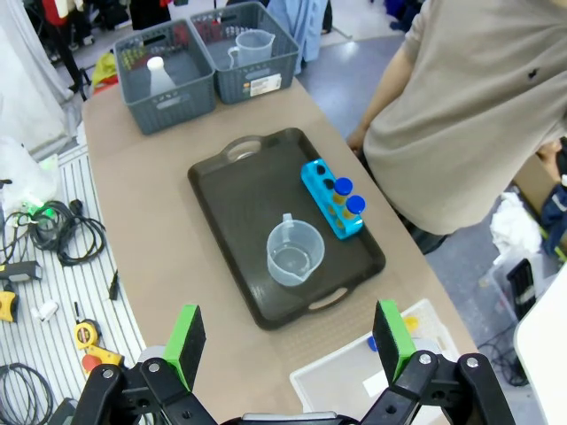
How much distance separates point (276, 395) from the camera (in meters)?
0.53

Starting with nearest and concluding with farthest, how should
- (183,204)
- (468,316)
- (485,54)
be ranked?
(485,54) → (183,204) → (468,316)

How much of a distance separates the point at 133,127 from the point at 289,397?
0.73 metres

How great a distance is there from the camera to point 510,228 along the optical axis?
1.60 metres

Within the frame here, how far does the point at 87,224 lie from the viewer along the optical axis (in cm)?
76.4

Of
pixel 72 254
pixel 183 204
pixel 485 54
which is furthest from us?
pixel 72 254

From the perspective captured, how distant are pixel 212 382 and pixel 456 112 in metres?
0.66

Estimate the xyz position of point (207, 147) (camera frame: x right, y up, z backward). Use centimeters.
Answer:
(-18.1, 16.9, -73.7)

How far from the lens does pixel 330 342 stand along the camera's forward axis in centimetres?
57.5

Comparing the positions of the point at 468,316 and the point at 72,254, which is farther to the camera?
the point at 468,316

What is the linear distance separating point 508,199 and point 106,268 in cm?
212.2

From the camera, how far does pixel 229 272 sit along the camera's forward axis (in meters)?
0.62

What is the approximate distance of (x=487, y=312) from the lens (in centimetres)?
148.7

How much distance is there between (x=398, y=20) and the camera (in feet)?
8.69

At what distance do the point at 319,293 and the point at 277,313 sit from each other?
9.0cm

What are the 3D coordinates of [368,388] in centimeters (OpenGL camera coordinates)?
(16.0, -32.3, -54.0)

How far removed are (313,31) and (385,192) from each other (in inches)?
57.13

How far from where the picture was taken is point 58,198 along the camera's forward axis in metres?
0.80

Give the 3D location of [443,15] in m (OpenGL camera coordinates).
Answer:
(0.281, 0.358, -0.437)

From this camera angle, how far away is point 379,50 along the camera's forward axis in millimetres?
2347

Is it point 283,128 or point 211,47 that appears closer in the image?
point 283,128

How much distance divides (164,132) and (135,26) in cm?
161.2

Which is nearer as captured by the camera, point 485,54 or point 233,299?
point 485,54
